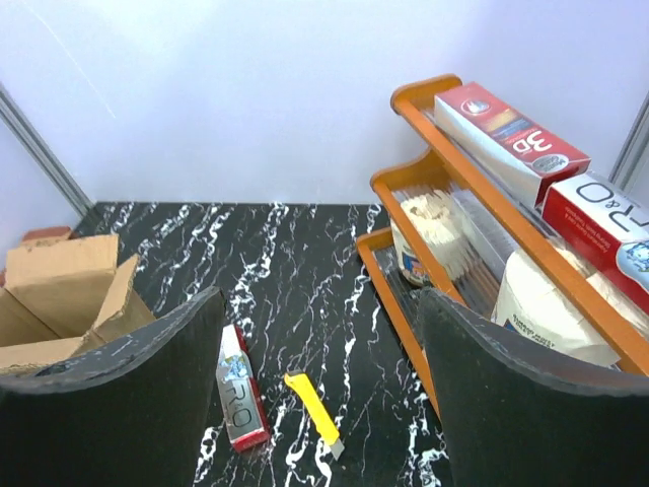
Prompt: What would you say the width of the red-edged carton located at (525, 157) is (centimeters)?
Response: 7.2 centimeters

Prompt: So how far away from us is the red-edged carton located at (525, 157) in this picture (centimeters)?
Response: 38.9 centimeters

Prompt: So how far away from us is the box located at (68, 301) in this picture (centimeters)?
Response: 56.0 centimeters

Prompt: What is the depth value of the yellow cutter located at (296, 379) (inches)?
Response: 23.9 inches

